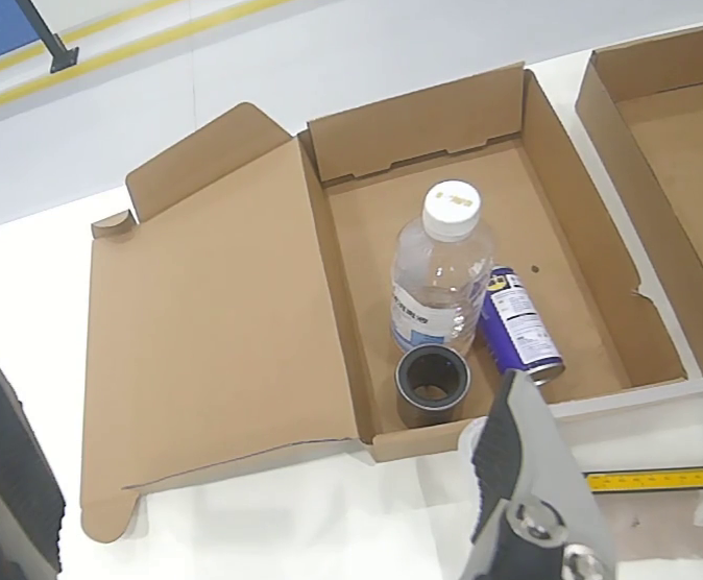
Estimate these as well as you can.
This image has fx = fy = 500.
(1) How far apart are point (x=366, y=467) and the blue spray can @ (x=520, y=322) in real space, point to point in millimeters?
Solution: 164 millimetres
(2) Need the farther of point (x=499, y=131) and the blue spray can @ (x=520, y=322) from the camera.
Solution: Point (x=499, y=131)
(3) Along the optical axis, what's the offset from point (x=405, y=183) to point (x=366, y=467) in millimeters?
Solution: -139 millimetres
